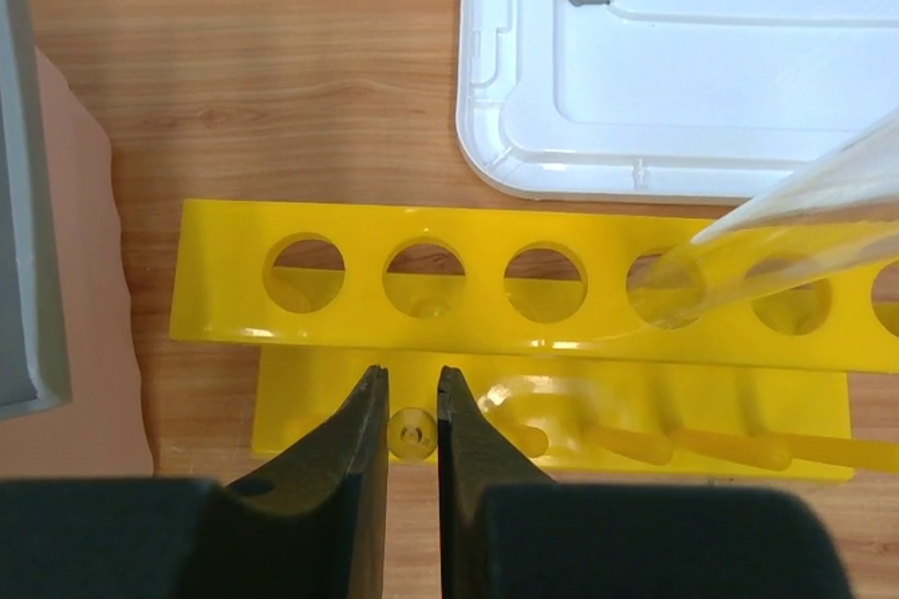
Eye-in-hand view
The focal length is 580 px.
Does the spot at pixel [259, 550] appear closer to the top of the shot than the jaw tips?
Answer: No.
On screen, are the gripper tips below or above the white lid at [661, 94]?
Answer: The gripper tips appear below the white lid at [661, 94] in the photo.
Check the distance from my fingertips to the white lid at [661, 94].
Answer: Estimated at 185 mm.
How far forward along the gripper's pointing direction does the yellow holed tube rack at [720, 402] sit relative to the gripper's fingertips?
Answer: Looks like 33 mm.
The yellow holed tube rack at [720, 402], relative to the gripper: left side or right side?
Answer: Right, judging by the image.
